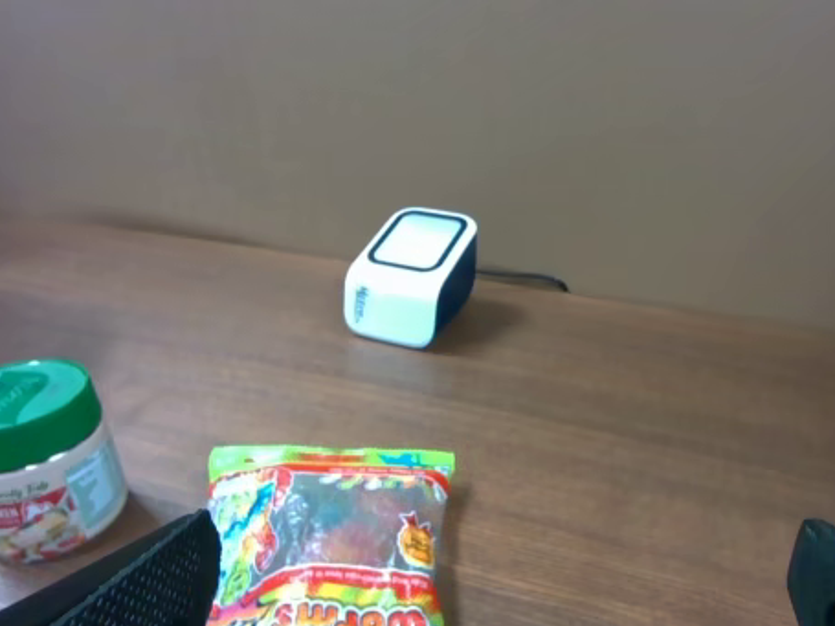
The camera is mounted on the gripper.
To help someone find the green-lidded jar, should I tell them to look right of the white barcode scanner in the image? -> no
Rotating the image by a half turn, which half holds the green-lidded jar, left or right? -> right
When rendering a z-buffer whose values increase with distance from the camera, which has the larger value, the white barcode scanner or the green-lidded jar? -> the white barcode scanner
